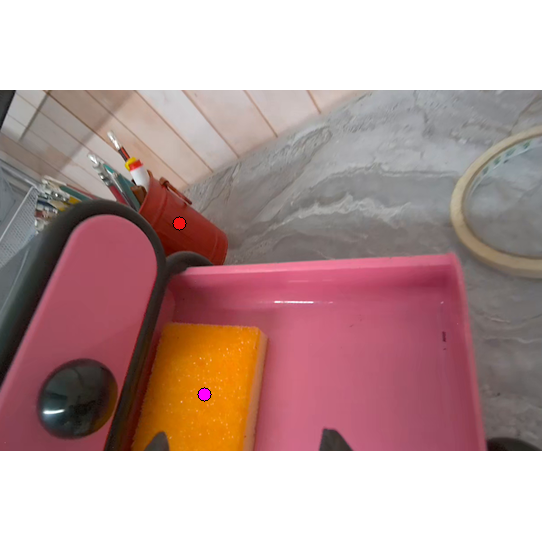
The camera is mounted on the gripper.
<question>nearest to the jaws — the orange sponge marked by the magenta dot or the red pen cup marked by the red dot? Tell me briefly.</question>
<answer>The orange sponge is nearer.</answer>
